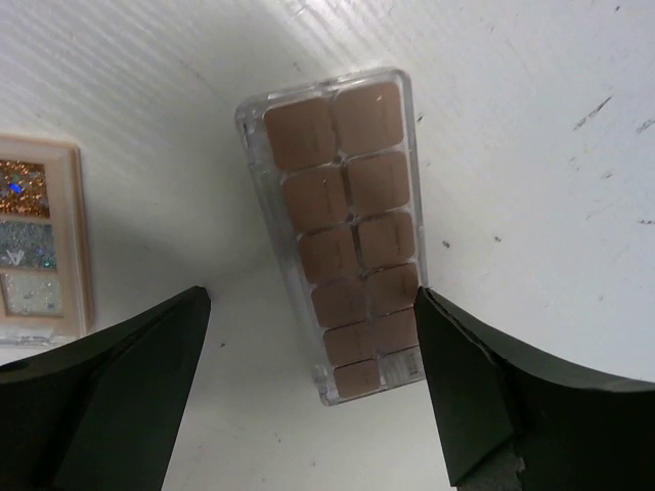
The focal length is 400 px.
1. If we want the brown-pan palette @ x=331, y=145 and the multicoloured palette @ x=44, y=268 less likely to touch, which way should the brown-pan palette @ x=331, y=145 be nudged sideways in the picture, right or left?
Right.
2. If the photo is revealed on screen with a downward wipe, which of the brown-pan palette @ x=331, y=145 or the multicoloured palette @ x=44, y=268 shows up first?
The brown-pan palette.
